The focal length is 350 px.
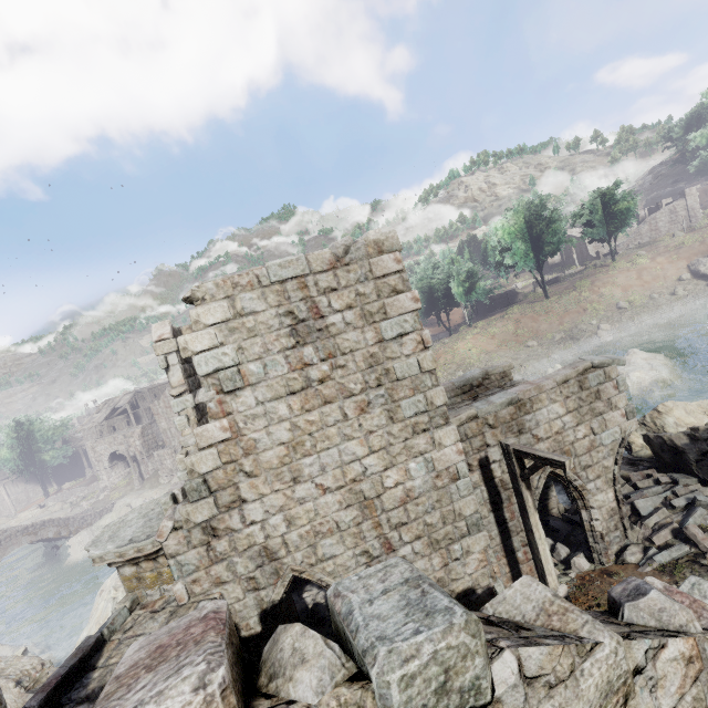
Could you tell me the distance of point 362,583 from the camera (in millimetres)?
2578

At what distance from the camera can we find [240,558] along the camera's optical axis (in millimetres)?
6574

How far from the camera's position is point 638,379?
23.3m

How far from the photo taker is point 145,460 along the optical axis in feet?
147

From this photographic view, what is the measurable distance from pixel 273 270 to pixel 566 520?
12579mm

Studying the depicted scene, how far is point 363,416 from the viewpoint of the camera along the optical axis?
23.3 ft

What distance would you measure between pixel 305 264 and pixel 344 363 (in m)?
2.03

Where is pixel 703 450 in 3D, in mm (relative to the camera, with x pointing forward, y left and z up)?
(10906, -10753, -2982)

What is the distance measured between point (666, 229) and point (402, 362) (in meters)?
62.0

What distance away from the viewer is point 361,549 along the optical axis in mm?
7117

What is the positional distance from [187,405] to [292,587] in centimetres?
764

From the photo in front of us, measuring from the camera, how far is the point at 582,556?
1034 cm

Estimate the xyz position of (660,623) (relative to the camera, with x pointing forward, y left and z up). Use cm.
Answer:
(316, -274, -241)

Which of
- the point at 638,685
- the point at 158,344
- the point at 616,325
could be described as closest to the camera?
the point at 638,685

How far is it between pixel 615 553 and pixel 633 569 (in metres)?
0.68

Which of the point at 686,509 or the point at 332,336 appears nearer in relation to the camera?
the point at 332,336

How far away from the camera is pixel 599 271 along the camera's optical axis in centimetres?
4425

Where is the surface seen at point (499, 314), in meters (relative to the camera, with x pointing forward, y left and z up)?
(47.38, -19.47, 5.26)

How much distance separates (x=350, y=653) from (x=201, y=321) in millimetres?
5466

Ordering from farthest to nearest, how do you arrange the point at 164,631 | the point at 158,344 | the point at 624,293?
the point at 624,293, the point at 158,344, the point at 164,631

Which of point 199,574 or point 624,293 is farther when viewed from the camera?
point 624,293

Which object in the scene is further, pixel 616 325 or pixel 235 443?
pixel 616 325

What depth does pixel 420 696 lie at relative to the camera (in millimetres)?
1888
